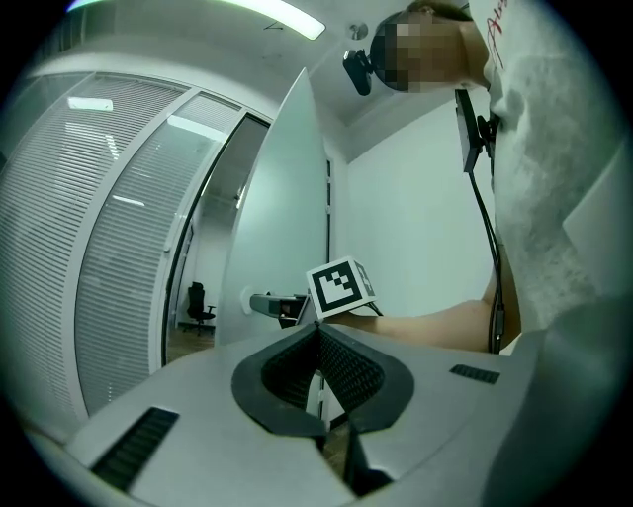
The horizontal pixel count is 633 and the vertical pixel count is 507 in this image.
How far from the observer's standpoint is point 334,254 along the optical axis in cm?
103.7

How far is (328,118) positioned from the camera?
1.584 metres

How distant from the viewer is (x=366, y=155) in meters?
1.323

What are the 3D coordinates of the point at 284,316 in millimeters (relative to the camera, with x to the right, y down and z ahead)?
(-47, 93, 206)

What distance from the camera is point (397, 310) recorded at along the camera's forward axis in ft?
2.713

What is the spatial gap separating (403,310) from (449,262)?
387 mm

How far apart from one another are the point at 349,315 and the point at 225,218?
4402mm

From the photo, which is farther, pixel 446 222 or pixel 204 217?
pixel 204 217

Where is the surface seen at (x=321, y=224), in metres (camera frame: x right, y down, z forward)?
(0.037, -0.205, 1.059)

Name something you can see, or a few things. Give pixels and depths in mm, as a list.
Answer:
- door handle (269,305): 214 mm

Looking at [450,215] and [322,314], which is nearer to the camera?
[322,314]

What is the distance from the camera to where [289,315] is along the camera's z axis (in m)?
0.206

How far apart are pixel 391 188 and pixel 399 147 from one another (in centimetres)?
44.6

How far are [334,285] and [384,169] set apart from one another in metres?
1.340

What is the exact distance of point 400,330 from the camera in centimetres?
18.1

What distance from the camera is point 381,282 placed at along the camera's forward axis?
954mm

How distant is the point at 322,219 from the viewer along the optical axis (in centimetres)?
107.4
